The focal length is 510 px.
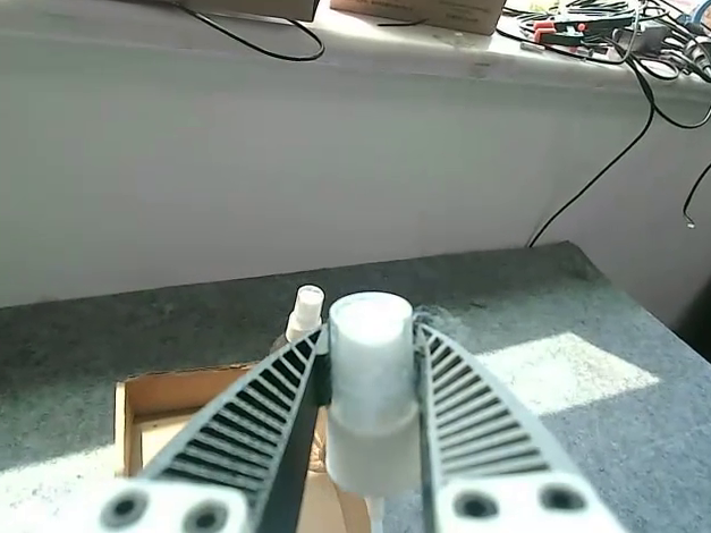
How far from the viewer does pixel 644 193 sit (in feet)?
2.51

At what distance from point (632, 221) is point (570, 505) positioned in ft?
2.73

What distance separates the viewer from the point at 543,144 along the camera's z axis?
618 mm

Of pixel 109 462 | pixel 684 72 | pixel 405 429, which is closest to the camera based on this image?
pixel 405 429

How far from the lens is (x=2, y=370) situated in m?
0.40

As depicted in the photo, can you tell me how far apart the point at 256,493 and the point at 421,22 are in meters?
0.48

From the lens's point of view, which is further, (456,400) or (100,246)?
(100,246)

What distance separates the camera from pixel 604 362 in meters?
0.56

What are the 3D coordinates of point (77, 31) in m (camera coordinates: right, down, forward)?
(-0.167, -0.141, 0.306)

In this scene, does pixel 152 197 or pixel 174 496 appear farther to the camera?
pixel 152 197

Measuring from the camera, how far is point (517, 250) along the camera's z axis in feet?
2.35

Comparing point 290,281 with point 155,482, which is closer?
point 155,482

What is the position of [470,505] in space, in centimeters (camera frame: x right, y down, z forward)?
(1.7, 3.5, 7.6)

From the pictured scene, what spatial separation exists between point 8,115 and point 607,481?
1.788 ft

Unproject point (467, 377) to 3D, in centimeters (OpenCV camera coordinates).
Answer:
(2.4, 2.4, 11.0)

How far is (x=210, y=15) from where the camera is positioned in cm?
33.7

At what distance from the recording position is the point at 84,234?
43.7 cm

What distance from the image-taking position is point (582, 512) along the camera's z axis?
7.2 cm

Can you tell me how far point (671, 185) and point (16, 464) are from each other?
34.31 inches

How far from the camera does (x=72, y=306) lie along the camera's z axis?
465 mm

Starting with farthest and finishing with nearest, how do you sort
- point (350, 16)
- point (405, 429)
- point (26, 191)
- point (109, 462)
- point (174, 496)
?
point (350, 16), point (26, 191), point (109, 462), point (405, 429), point (174, 496)

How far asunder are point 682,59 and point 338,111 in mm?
450

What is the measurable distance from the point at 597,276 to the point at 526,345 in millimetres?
220
